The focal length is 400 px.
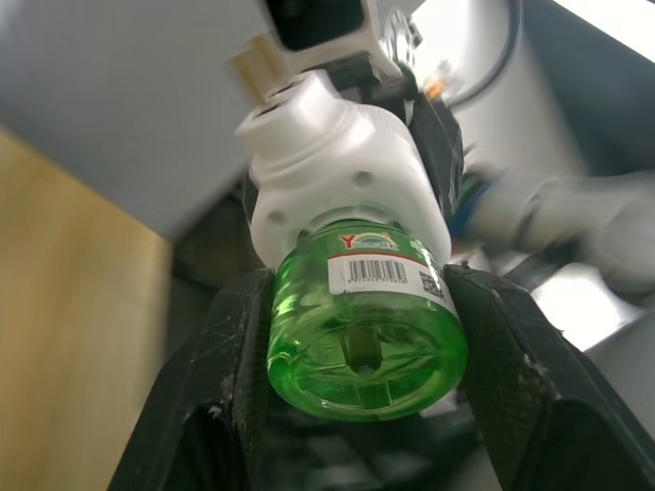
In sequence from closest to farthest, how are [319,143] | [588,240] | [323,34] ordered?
1. [319,143]
2. [323,34]
3. [588,240]

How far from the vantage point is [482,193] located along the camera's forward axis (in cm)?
28.1

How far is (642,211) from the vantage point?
0.762 feet

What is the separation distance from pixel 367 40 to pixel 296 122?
0.091 metres

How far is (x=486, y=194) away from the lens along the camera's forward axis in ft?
0.915

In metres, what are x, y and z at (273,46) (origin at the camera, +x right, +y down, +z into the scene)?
(-0.021, -0.087, 0.178)

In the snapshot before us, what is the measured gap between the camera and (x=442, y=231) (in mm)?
112

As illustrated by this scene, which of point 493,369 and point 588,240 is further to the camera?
point 588,240

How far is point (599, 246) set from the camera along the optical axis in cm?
24.3

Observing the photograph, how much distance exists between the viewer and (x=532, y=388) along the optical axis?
0.198ft

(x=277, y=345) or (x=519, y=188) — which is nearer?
(x=277, y=345)

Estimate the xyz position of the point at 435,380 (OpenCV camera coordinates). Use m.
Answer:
(0.024, 0.029, 0.085)

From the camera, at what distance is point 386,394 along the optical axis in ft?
0.290

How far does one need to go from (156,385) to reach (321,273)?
0.119ft

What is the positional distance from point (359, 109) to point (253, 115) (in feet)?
0.095

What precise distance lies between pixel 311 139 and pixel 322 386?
0.191ft

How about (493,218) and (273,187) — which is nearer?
(273,187)

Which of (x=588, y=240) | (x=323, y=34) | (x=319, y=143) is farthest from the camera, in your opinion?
(x=588, y=240)

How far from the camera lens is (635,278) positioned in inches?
9.34

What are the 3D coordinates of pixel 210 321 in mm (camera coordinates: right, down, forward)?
(-20, 14, 72)

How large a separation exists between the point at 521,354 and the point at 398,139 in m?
0.065

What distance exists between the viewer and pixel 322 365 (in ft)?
0.270
